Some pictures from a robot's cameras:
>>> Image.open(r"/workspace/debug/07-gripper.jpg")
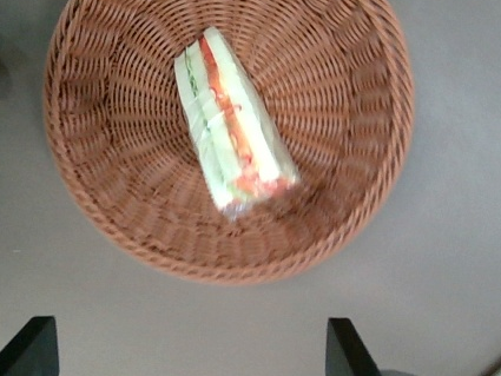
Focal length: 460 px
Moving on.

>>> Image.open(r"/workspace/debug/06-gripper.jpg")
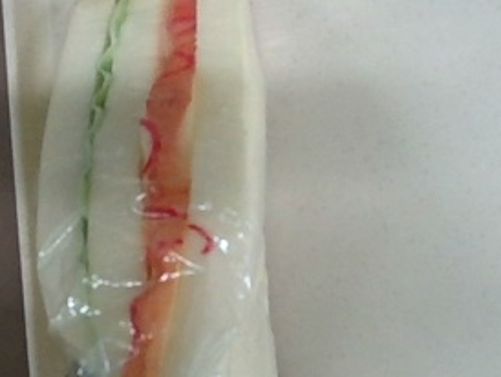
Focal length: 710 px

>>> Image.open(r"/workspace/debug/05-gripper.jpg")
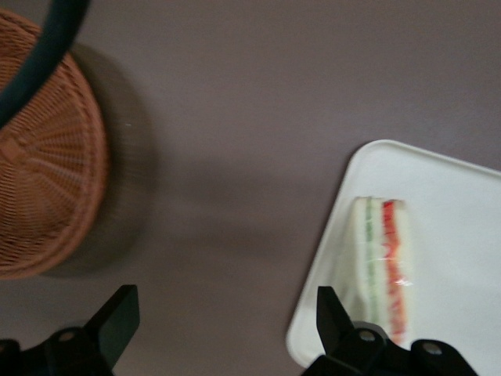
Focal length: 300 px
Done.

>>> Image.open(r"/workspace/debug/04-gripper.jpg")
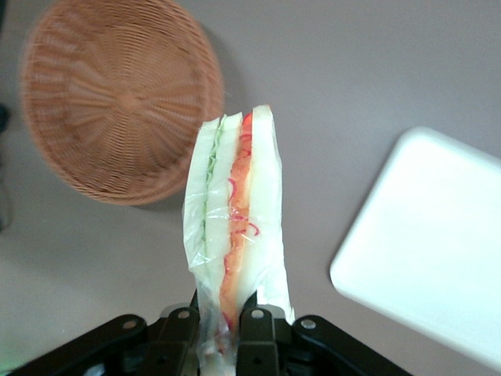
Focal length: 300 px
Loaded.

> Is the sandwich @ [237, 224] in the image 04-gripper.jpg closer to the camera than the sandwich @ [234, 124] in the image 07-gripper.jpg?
Yes
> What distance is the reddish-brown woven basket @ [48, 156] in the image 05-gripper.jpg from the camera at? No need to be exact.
About 36 centimeters
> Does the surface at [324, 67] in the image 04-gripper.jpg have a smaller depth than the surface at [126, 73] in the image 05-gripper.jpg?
No
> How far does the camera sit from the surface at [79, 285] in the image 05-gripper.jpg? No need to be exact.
About 39 centimeters
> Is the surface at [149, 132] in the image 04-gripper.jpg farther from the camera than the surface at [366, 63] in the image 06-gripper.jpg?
Yes
